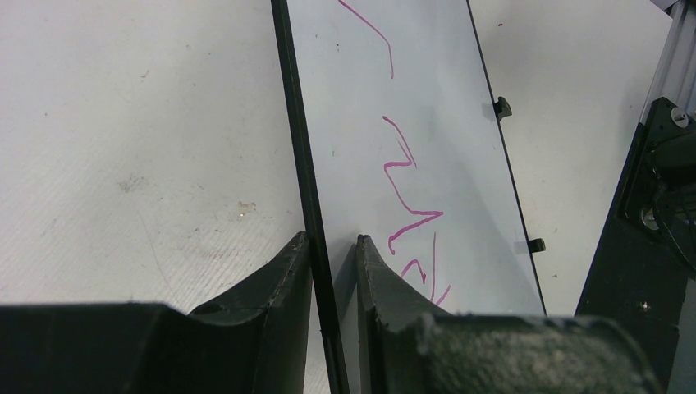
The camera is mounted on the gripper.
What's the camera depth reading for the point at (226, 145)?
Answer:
32.3 centimetres
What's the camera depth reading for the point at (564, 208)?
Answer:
40.8 centimetres
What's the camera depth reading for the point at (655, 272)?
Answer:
41.6 centimetres
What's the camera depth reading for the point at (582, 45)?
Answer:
47.2 centimetres
